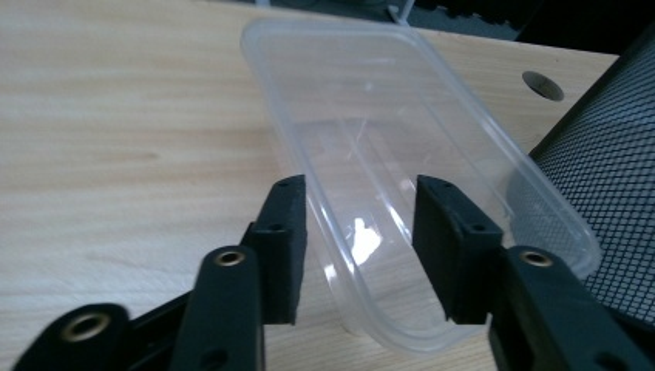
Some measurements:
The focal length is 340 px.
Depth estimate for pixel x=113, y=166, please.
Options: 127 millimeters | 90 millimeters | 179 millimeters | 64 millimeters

179 millimeters

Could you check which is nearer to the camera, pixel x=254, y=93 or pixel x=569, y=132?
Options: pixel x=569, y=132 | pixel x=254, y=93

pixel x=569, y=132

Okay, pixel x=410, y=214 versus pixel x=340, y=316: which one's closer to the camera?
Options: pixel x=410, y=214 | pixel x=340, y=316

pixel x=340, y=316

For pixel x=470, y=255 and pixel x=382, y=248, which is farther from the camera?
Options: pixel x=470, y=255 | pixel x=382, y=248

pixel x=382, y=248

